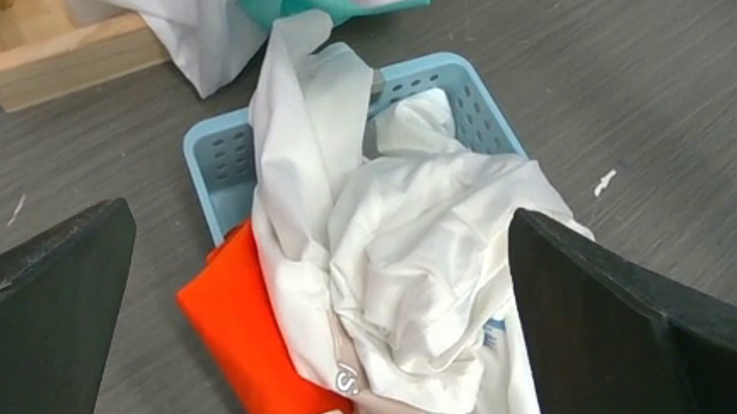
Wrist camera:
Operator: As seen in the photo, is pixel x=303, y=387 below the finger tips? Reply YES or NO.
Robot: YES.
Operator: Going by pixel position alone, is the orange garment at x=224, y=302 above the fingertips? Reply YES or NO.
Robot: NO.
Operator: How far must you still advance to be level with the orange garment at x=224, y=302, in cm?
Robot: 7.5 cm.
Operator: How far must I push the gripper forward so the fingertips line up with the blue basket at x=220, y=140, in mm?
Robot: 196 mm.
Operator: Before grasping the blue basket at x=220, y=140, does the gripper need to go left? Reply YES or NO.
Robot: YES.
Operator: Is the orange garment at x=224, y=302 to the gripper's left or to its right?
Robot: Left.
